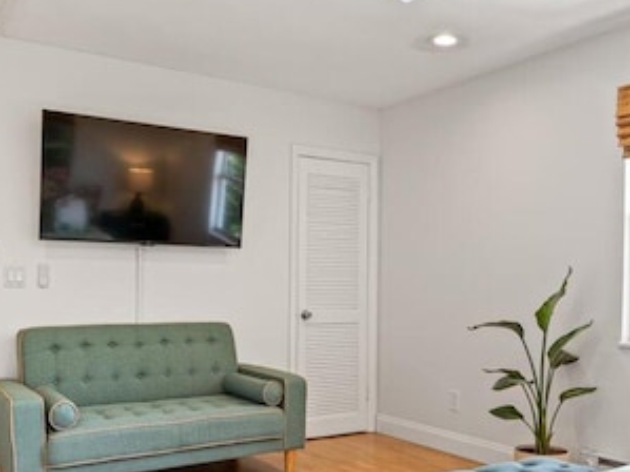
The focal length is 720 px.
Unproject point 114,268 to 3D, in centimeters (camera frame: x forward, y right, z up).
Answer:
(444, -122, -21)

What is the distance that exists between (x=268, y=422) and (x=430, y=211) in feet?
6.38

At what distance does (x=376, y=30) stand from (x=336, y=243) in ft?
6.02

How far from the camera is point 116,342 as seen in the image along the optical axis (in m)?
4.21

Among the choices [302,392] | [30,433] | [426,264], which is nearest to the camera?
[30,433]

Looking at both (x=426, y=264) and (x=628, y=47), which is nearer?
(x=628, y=47)

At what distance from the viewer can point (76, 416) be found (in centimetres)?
344

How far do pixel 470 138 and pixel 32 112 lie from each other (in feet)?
8.79

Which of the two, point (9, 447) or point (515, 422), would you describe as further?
point (515, 422)

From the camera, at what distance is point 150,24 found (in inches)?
154

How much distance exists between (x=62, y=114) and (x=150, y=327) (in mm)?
1320

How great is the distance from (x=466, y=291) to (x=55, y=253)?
2.55 metres

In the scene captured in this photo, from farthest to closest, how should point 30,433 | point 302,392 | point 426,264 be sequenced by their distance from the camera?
point 426,264
point 302,392
point 30,433

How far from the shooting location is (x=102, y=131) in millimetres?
4265

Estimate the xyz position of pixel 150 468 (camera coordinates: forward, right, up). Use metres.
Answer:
(3.61, -0.83, -1.19)

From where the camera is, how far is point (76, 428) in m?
3.44

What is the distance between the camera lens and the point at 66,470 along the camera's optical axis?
11.1 ft

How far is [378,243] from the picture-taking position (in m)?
5.51

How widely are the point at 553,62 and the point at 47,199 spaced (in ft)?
9.76

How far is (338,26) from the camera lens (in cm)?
388

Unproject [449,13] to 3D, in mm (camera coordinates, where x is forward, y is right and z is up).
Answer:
(3644, 675, 1101)

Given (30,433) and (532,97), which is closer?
(30,433)

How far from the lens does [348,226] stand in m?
5.41
